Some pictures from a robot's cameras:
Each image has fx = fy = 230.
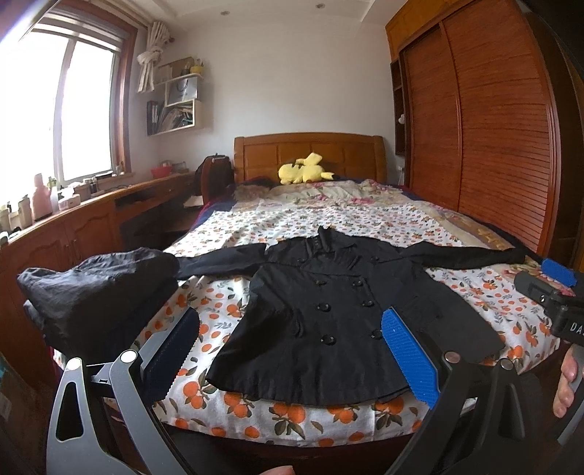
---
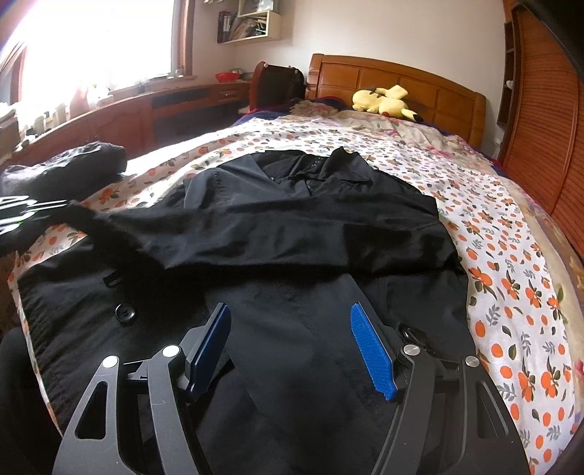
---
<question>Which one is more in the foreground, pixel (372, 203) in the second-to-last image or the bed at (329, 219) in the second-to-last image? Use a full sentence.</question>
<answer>Weighing pixel (372, 203) in the second-to-last image against the bed at (329, 219) in the second-to-last image for camera distance, the nearer is the bed at (329, 219) in the second-to-last image.</answer>
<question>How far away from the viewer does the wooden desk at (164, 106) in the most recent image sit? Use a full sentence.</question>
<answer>The wooden desk at (164, 106) in the most recent image sits 101 cm from the camera.</answer>
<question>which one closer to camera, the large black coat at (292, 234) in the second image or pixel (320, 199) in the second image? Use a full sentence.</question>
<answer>Of the large black coat at (292, 234) in the second image and pixel (320, 199) in the second image, the shallower in depth is the large black coat at (292, 234) in the second image.</answer>
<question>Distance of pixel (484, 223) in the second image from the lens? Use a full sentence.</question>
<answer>Pixel (484, 223) in the second image has a depth from the camera of 37 cm.</answer>
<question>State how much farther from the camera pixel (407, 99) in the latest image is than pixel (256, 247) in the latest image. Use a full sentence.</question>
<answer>The depth of pixel (407, 99) in the latest image exceeds that of pixel (256, 247) in the latest image by 106 cm.</answer>
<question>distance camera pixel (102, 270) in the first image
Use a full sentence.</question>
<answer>The camera is separated from pixel (102, 270) in the first image by 39 cm.</answer>
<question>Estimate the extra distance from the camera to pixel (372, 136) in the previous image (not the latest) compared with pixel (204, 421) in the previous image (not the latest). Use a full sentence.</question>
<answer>Depth-wise, pixel (372, 136) in the previous image (not the latest) exceeds pixel (204, 421) in the previous image (not the latest) by 180 cm.</answer>
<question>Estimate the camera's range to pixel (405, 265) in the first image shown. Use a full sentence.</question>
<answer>The depth of pixel (405, 265) in the first image shown is 59 cm.</answer>
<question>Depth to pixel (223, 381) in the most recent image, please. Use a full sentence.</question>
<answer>The depth at pixel (223, 381) in the most recent image is 13 cm.</answer>
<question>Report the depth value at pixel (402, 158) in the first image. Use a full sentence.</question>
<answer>The camera is separated from pixel (402, 158) in the first image by 213 cm.</answer>
